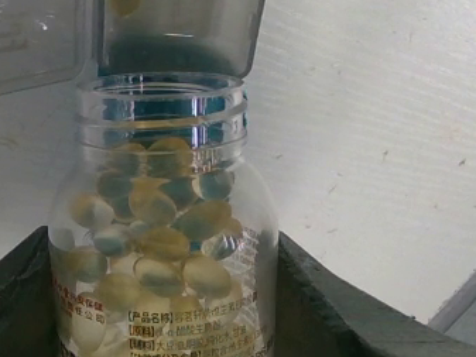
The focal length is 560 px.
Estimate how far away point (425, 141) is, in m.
0.181
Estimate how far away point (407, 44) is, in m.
0.160
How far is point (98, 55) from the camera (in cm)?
13.5
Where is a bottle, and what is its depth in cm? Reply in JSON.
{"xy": [163, 226], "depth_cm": 10.2}
